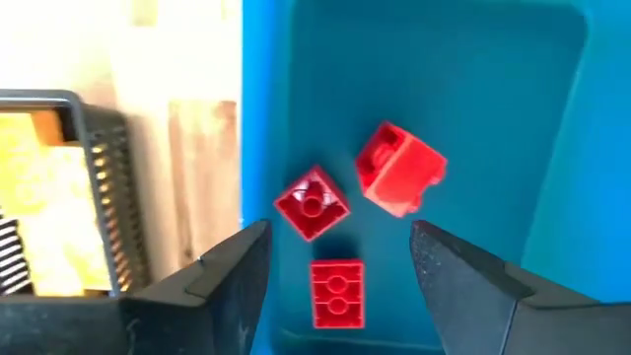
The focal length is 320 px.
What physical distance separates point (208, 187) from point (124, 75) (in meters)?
0.084

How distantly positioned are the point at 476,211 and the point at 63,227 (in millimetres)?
261

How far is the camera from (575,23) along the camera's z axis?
174 mm

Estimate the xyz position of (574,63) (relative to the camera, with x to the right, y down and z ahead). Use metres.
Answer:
(0.146, -0.067, 0.180)

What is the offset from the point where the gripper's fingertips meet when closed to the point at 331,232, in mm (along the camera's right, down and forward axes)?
(-1, 16, 106)

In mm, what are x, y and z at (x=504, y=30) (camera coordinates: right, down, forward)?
(104, -84, 177)

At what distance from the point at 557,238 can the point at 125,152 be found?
0.269 meters

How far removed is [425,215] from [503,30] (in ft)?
0.384

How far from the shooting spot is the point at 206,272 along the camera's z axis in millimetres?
68

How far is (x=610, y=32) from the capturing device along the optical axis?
165 millimetres

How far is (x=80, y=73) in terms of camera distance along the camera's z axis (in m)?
0.192

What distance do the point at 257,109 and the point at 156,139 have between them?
3.71 inches

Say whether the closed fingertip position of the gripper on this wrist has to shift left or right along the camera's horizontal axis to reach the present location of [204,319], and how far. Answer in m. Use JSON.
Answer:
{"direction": "left", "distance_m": 0.029}

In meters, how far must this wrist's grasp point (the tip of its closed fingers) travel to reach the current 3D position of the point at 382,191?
0.034

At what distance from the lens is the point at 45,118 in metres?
0.185

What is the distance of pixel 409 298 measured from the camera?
0.228 m

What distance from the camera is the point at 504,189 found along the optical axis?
8.01 inches

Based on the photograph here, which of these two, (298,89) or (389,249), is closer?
(298,89)

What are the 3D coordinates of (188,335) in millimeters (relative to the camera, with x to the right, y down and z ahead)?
(-20, 24, 48)

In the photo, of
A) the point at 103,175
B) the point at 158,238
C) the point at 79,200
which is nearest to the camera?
the point at 103,175

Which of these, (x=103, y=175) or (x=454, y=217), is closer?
(x=103, y=175)

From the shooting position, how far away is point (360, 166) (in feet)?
0.600

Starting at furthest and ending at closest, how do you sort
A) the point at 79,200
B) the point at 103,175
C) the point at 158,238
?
the point at 158,238, the point at 79,200, the point at 103,175

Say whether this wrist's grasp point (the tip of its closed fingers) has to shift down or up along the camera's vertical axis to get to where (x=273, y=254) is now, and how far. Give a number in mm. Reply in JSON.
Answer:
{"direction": "down", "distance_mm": 32}

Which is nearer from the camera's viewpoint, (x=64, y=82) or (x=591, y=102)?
(x=591, y=102)

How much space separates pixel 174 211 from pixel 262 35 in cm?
13.6

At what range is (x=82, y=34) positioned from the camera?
0.186 metres
